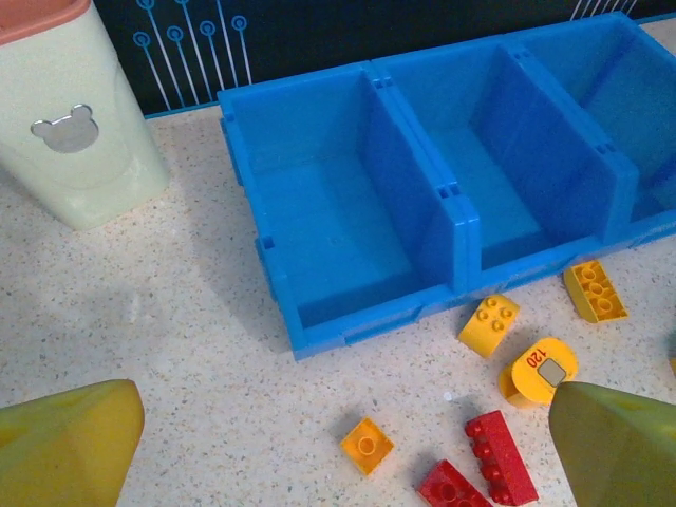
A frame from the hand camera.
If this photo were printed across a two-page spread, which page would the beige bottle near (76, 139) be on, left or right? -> Left
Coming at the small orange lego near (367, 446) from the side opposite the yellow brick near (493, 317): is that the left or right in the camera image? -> Left
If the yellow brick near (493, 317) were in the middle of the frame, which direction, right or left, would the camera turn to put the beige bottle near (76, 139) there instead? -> Left
